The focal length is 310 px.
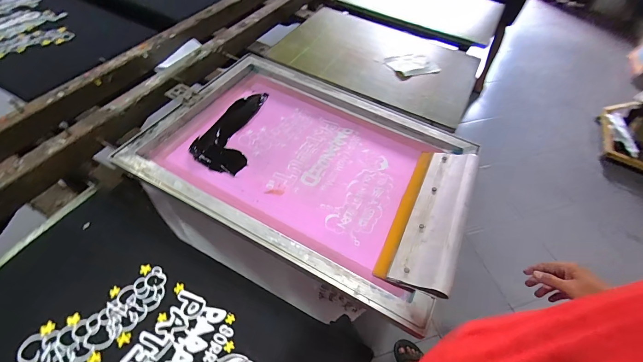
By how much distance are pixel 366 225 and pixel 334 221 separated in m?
0.06

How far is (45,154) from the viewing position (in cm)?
58.7

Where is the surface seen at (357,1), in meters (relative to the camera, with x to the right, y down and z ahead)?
(0.157, -0.791, 1.348)

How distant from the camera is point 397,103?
86.7 cm

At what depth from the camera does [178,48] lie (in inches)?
34.90

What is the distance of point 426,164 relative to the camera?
2.168 ft

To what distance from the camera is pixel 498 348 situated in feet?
1.00

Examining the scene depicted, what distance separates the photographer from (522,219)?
5.919 feet

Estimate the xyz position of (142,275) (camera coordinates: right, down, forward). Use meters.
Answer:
(-0.295, 0.155, 0.504)

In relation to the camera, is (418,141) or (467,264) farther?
(467,264)

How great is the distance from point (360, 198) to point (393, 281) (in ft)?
0.59

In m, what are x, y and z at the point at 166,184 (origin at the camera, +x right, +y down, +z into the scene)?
(-0.295, 0.007, 0.583)

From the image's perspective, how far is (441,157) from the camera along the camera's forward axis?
670 millimetres

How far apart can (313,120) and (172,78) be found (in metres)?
0.36

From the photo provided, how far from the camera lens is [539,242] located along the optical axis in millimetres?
1753

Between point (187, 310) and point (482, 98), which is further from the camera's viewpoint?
point (482, 98)

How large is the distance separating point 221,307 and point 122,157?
1.209 feet

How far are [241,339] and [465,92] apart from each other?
927 mm

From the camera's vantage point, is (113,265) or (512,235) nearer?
(113,265)

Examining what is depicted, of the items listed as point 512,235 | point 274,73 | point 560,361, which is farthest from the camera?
point 512,235

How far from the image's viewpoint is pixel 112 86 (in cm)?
77.8

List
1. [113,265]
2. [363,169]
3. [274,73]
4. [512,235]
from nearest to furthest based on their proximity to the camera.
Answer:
1. [113,265]
2. [363,169]
3. [274,73]
4. [512,235]

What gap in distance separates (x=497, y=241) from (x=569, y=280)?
140.8cm
